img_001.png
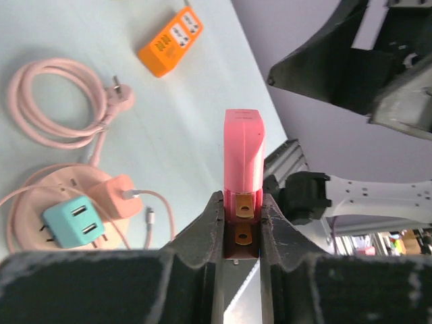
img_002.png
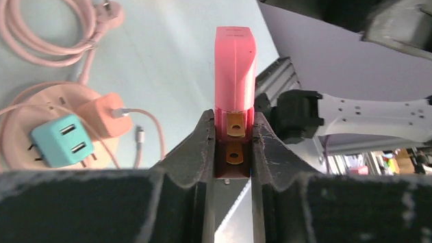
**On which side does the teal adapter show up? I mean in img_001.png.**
left

